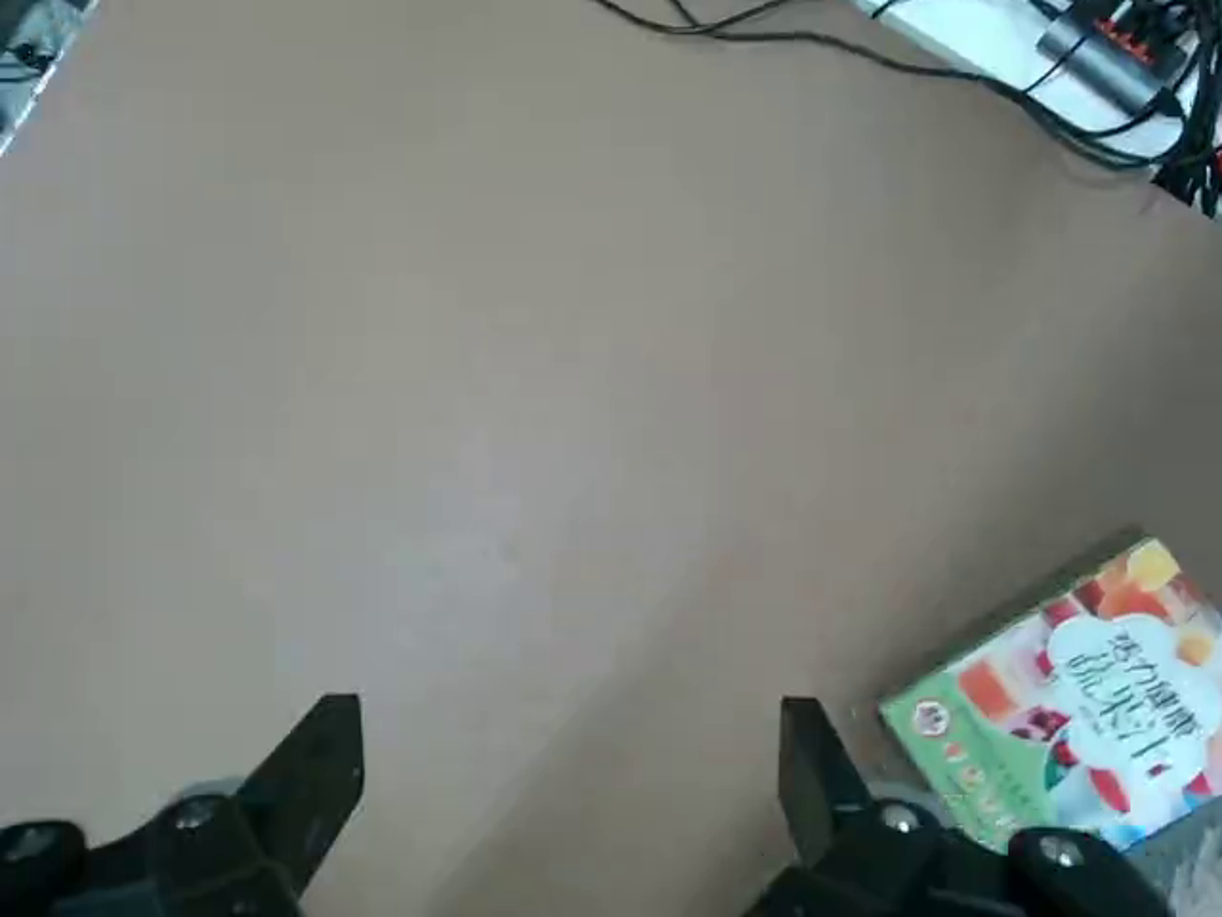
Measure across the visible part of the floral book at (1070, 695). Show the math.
Actual span ≈ 17.8 cm
Endpoints: (1014, 615), (1162, 826)
Span in pixels = √((1162 − 1014)² + (826 − 615)²) = 258 px
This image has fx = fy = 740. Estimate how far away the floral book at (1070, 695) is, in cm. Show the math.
Depth = focal length × actual span ÷ span in pixels = 740 × 17.8 ÷ 258 = 51.1 cm
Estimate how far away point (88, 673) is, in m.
0.67
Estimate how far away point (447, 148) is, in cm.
63.8
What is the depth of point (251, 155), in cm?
66.4
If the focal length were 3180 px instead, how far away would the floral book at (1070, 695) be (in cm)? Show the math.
Depth = focal length × actual span ÷ span in pixels = 3180 × 17.8 ÷ 258 = 219.4 cm
